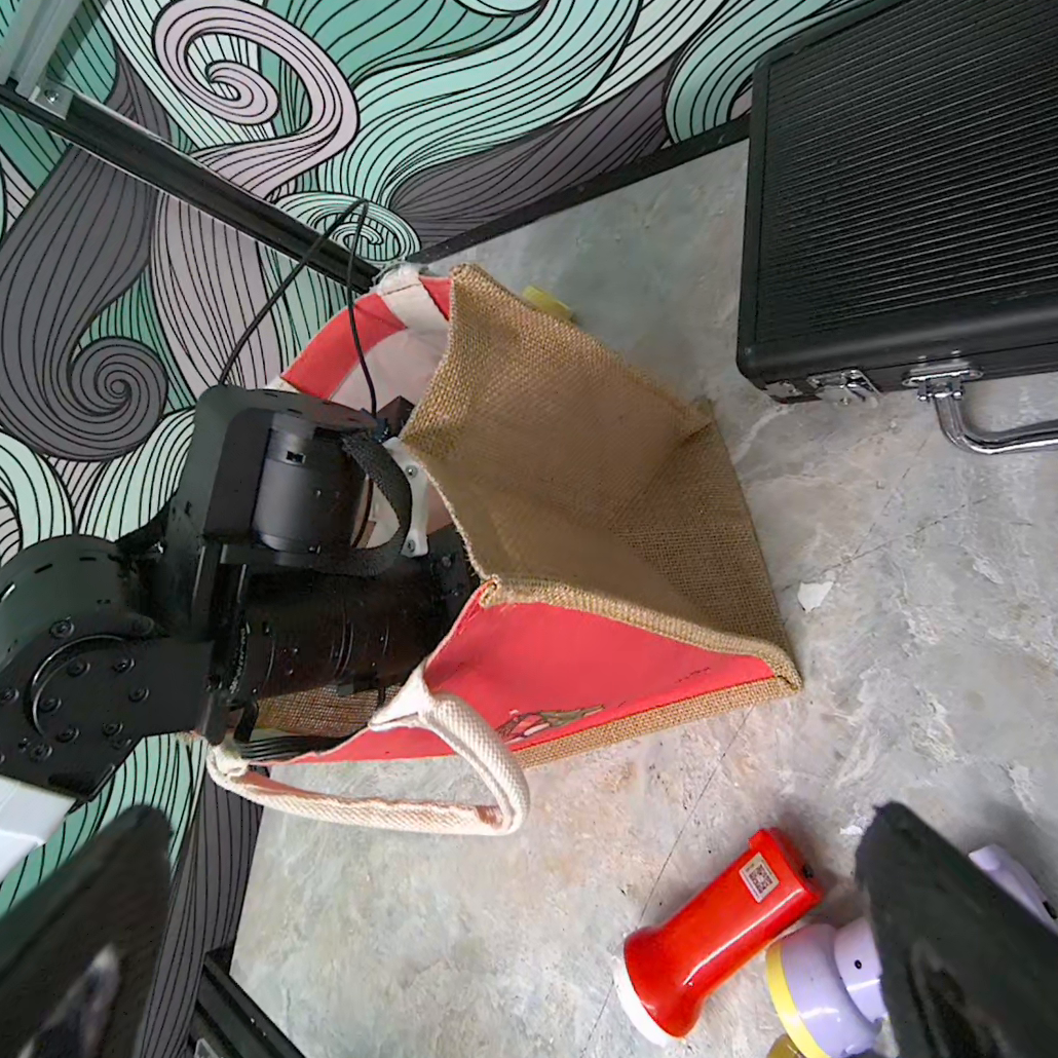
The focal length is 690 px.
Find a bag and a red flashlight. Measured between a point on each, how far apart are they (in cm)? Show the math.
Bag: at (614, 634), depth ≈ 31.6 cm
Red flashlight: at (682, 955), depth ≈ 37.0 cm
Difference across the image ≈ 17.9 cm
Depth difference = 37.0 - 31.6 = 5.4 cm
Distance = sqrt(difference across the image^2 + depth difference^2) = sqrt(17.9^2 + 5.4^2) = 18.7 cm
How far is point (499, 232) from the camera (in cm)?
72.0
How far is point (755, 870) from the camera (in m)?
0.364
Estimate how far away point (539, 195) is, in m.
0.691
